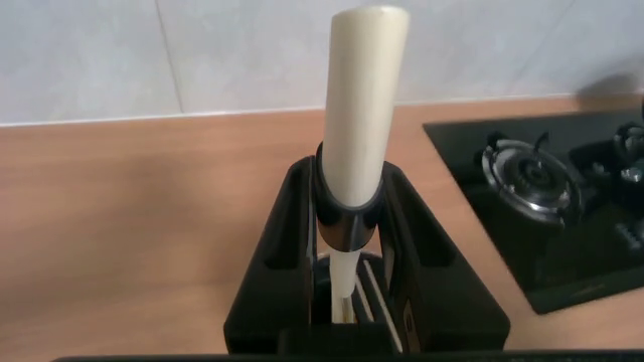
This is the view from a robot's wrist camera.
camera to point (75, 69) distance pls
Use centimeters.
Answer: 51.6 cm
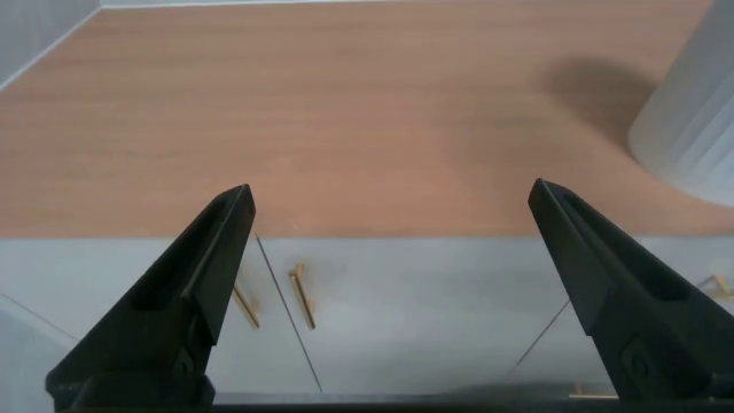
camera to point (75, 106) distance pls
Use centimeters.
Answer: 49.5 cm
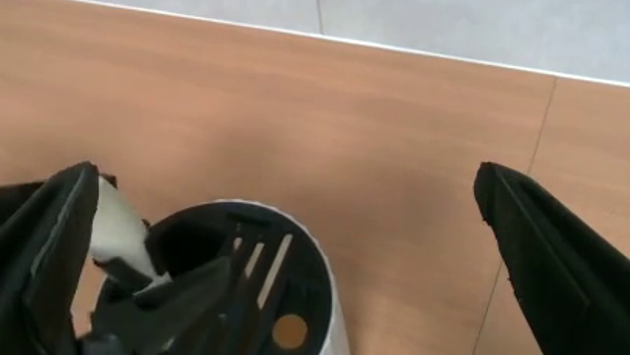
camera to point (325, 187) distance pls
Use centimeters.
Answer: 57.7 cm
